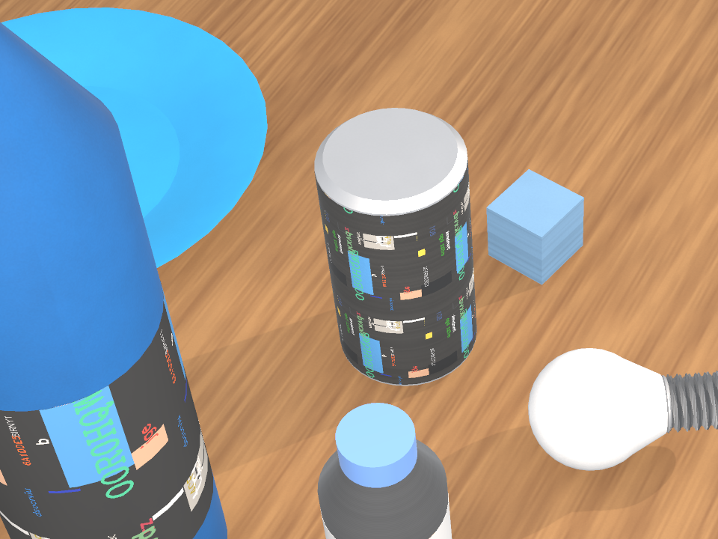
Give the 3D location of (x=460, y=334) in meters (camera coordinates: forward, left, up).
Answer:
(0.713, -0.047, -0.030)

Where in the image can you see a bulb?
[613,407]

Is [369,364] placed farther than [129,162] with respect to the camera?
No

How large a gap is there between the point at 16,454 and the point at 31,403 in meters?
0.033

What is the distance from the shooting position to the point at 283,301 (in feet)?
2.532

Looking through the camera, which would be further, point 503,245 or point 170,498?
point 503,245

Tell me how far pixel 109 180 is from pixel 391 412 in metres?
0.151

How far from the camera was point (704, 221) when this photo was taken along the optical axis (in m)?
0.783

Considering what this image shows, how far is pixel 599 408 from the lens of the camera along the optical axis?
64.9 cm

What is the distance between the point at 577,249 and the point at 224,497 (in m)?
0.220

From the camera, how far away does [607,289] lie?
75.8cm

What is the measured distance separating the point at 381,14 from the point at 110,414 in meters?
0.435

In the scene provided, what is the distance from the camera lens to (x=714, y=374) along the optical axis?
2.210 feet

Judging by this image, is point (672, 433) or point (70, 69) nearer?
point (672, 433)

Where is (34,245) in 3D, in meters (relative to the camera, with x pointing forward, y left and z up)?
(0.484, 0.102, 0.007)

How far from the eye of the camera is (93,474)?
0.569m

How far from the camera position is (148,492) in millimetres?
592

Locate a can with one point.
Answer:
(399, 244)

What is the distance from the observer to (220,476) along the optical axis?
702 millimetres
